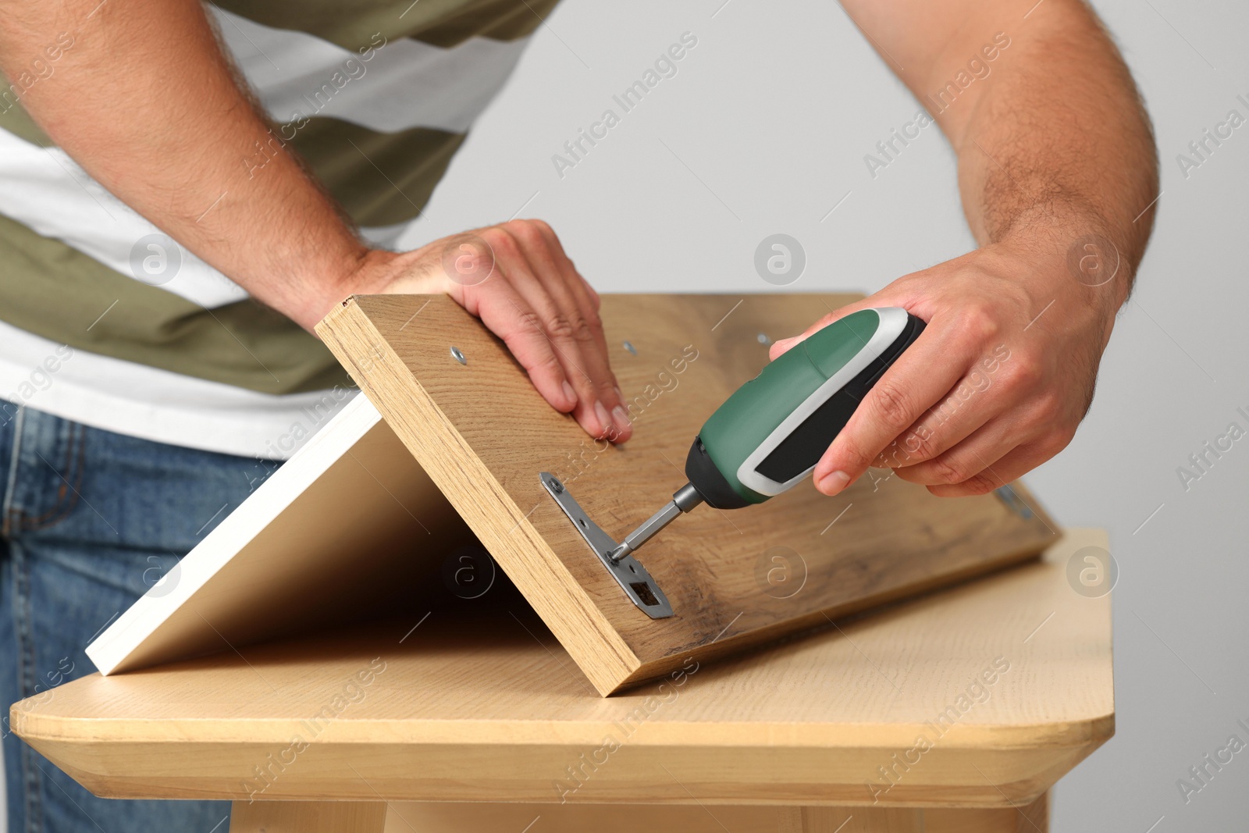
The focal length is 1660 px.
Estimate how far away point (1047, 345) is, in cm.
82.4
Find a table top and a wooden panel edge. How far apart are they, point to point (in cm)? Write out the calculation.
Table top: at (649, 741), depth ≈ 68.4 cm
Wooden panel edge: at (470, 510), depth ≈ 75.6 cm
Offset in the image plane ≈ 12.1 cm
Depth offset = 75.6 − 68.4 = 7.2 cm
Distance = √(offset in the image plane² + depth offset²) = √(12.1² + 7.2²) = 14.1 cm
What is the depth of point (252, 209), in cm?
90.5
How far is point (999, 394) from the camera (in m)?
0.805
